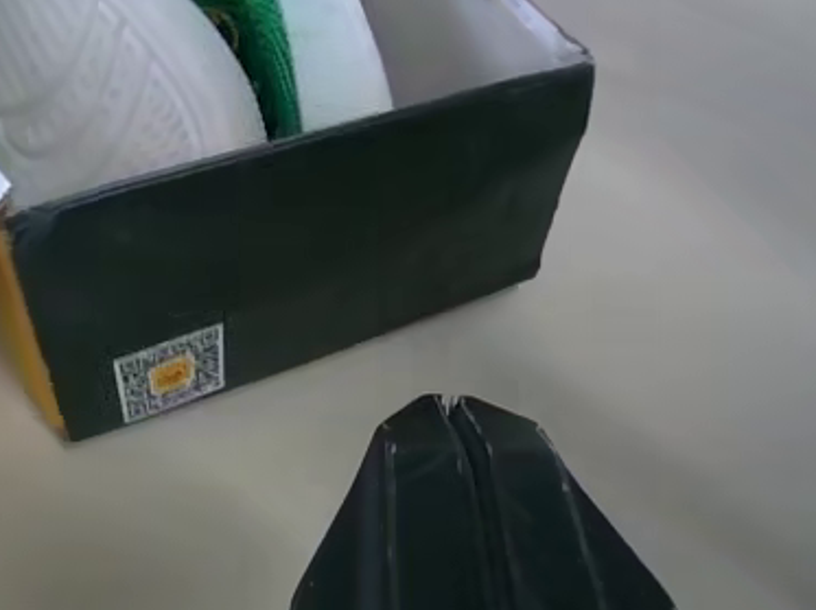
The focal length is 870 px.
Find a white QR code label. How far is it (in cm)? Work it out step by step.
Position in the image: (176, 370)
Edge pixels: (119, 392), (221, 357)
Apparent span = sqrt((221 - 119)^2 + (392 - 357)^2) = 108 px
True span: about 2.2 cm
Distance from the camera = focal length * true span / apparent span = 870 * 2.2 / 108 = 17.7 cm
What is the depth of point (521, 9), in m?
0.185
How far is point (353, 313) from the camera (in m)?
0.197
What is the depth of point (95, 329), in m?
0.161
